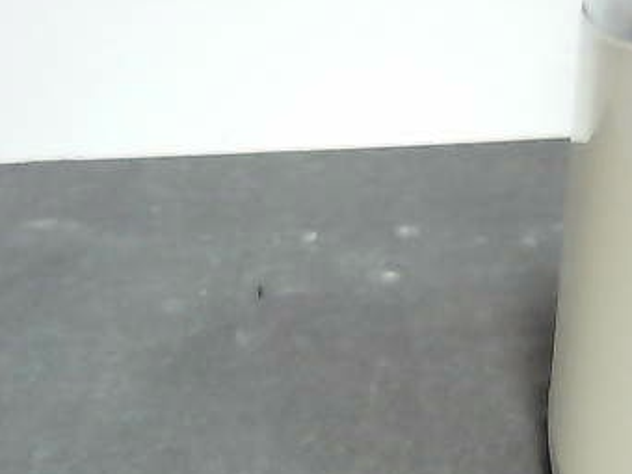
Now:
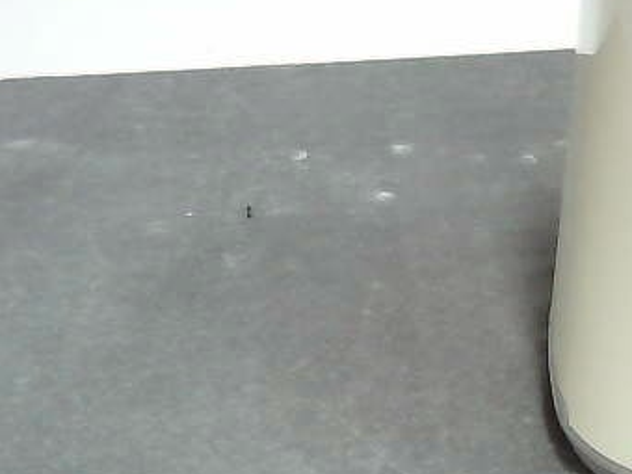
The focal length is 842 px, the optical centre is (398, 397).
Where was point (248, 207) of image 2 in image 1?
[259, 286]
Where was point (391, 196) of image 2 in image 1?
[397, 276]
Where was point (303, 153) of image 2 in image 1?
[314, 234]
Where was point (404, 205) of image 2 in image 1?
[409, 285]
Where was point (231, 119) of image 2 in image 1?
[244, 202]
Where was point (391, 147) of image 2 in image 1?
[397, 229]
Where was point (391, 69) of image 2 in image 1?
[397, 155]
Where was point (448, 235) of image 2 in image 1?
[452, 314]
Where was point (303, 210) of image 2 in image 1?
[313, 290]
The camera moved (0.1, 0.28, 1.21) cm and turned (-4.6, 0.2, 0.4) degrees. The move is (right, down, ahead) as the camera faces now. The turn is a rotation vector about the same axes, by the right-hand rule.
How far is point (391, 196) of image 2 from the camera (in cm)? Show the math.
Same point in image 1: (397, 276)
Lens distortion: small
Without the rotation = (397, 276) rotated by (4.6, -0.2, -0.4) degrees = (393, 206)
Disparity in y = 206 − 196 = 10 px
Pixels from centre = 206 − 397 = -191 px
Depth = (focal length × move down − pixels from centre × move ahead) / disparity = (842 × 0.28 − (-191) × 1.21) / 10 = (235.76 − (-231.11)) / 10 = 466.87 / 10 = 46.7 cm
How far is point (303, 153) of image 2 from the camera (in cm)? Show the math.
Same point in image 1: (314, 234)
Lens distortion: small
Without the rotation = (314, 234) rotated by (4.6, -0.2, -0.4) degrees = (308, 163)
Disparity in y = 163 − 153 = 10 px
Pixels from centre = 163 − 397 = -234 px
Depth = (focal length × move down − pixels from centre × move ahead) / disparity = (842 × 0.28 − (-234) × 1.21) / 10 = (235.76 − (-283.14)) / 10 = 518.9 / 10 = 51.9 cm
